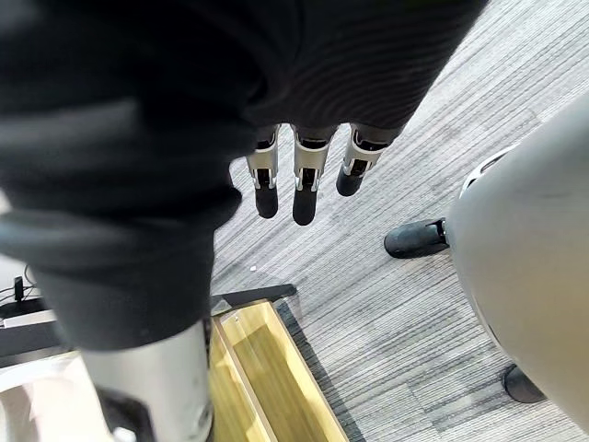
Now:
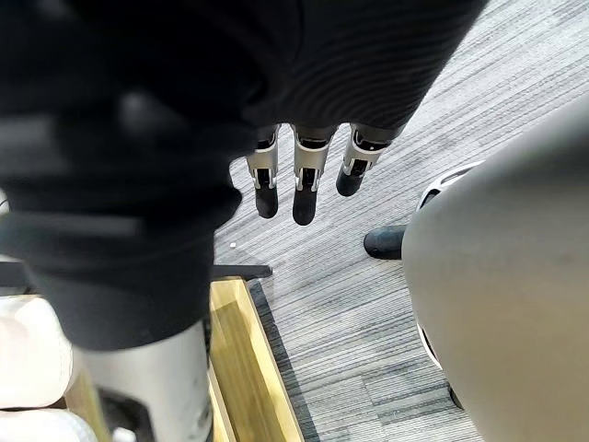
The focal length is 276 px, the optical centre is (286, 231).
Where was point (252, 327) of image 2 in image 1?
[286, 348]
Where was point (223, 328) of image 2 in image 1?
[257, 354]
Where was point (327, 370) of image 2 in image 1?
[369, 382]
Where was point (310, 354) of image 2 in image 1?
[349, 367]
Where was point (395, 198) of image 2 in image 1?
[408, 195]
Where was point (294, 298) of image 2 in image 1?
[322, 313]
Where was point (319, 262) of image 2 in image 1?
[343, 272]
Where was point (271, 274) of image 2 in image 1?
[295, 292]
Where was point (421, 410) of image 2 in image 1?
[477, 409]
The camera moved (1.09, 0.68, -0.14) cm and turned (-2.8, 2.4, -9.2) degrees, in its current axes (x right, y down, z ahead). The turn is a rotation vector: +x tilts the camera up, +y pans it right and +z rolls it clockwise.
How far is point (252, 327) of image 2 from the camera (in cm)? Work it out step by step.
Same point in image 1: (286, 348)
Lens distortion: small
Corrected for the turn = (286, 348) rotated by (2.8, -2.4, 9.2) degrees = (257, 330)
Disparity in x = 257 - 252 = 5 px, too small to triangulate
Estimated depth ≈ 55.2 cm
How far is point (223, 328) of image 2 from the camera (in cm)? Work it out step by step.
Same point in image 1: (257, 354)
Lens distortion: small
Corrected for the turn = (257, 354) rotated by (2.8, -2.4, 9.2) degrees = (228, 332)
Disparity in x = 228 - 223 = 5 px, too small to triangulate
Estimated depth ≈ 53.3 cm
